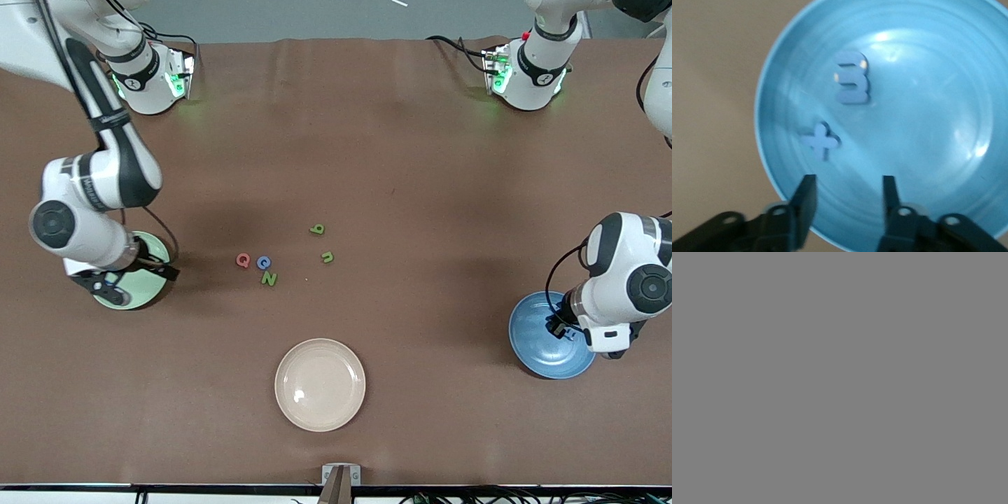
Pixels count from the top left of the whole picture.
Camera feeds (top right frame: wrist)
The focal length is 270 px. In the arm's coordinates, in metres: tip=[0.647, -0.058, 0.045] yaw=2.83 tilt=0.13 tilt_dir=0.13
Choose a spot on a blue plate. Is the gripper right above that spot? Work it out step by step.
Blue plate: at (1001, 68)
Where the gripper would land: (858, 170)
Gap right in the picture ≈ 0.098 m
Gap up in the picture ≈ 0.077 m
Picture right, in the arm's axes = (cos(yaw), sin(yaw)) = (cos(2.83), sin(2.83)) = (-0.952, 0.307)
Picture up, in the arm's axes = (-sin(yaw), cos(yaw)) = (-0.307, -0.952)
Move = gap right × picture right + gap up × picture up = 0.098 × (-0.952, 0.307) + 0.077 × (-0.307, -0.952) = (-0.117, -0.043) m
Goal = tip + move = (0.647, -0.058) + (-0.117, -0.043) = (0.530, -0.101) m
Length of the move = √((-0.117)² + (-0.043)²) = 0.125 m
Lined up (within 0.02 m)? 0.125 ≥ 0.02, so no
